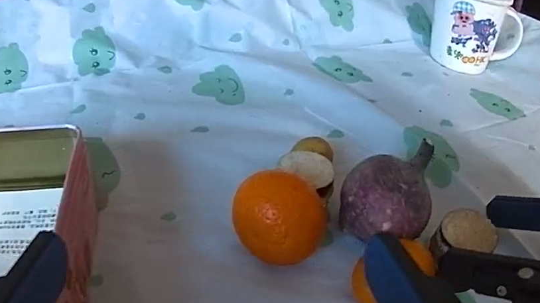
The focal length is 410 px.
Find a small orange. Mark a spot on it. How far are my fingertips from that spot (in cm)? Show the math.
Where the fingertips would meet: at (213, 232), depth: about 13.1 cm
Small orange: at (278, 215), depth: about 17.3 cm
Forward = object depth - fingertip depth = 17.3 - 13.1 = 4.2 cm
Right of the fingertips: about 2.9 cm
Down from the fingertips: about 0.4 cm
Distance = sqrt(forward^2 + right^2 + down^2) = sqrt(4.2^2 + 2.9^2 + 0.4^2) = 5.1 cm
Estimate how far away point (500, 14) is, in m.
0.348
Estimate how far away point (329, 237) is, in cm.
20.6
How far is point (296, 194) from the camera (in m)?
0.177
